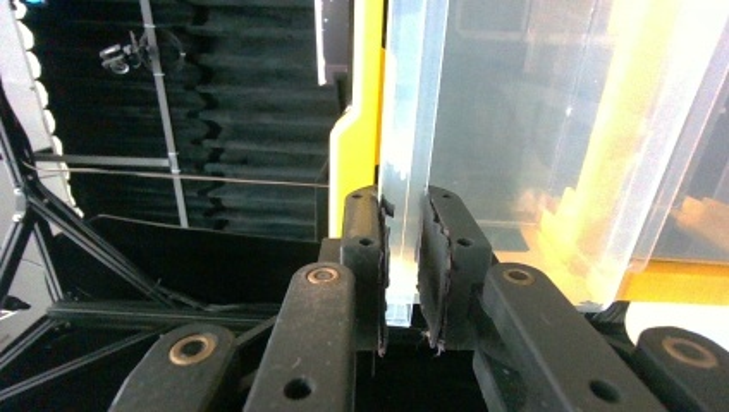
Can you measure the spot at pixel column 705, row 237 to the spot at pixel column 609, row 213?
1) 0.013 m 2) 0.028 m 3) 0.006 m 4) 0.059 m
4)
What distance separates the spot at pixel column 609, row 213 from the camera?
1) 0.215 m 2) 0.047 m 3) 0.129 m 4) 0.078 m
3)
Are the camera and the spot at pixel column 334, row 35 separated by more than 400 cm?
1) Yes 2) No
2)
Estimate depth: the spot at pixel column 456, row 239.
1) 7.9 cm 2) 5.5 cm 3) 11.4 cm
1)
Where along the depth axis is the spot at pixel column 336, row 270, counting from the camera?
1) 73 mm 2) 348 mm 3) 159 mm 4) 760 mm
1)
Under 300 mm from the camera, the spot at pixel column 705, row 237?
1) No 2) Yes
2)
